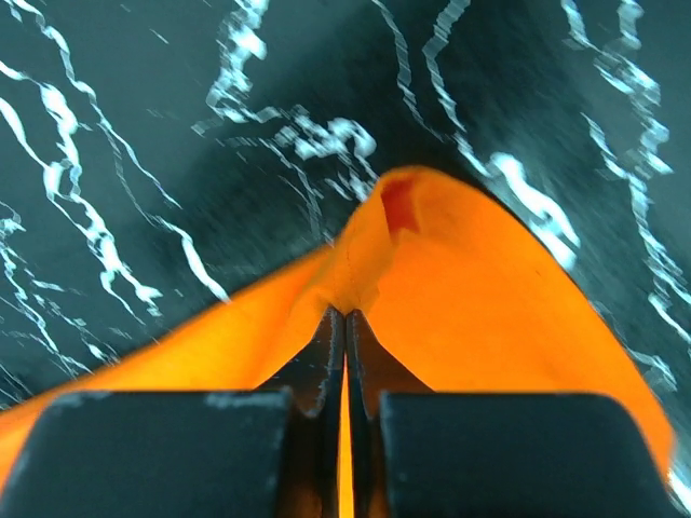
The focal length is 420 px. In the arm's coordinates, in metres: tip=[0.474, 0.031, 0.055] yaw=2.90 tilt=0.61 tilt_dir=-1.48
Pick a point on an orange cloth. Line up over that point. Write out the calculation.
Orange cloth: at (459, 291)
Spot straight below the gripper: (359, 293)
Offset right in the image ≈ 0.040 m
Offset up in the image ≈ -0.003 m
Image right, in the arm's axes = (cos(yaw), sin(yaw)) = (cos(2.90), sin(2.90)) = (-0.971, 0.239)
Image up, in the arm's axes = (-sin(yaw), cos(yaw)) = (-0.239, -0.971)
Move = offset right · image right + offset up · image up = 0.040 · (-0.971, 0.239) + (-0.003) · (-0.239, -0.971) = (-0.038, 0.012) m
New position = tip + move = (0.474, 0.031) + (-0.038, 0.012) = (0.436, 0.043) m
Distance to move = √((-0.038)² + 0.012²) = 0.040 m
Lined up before moving (within 0.02 m)? 0.040 ≥ 0.02, so no
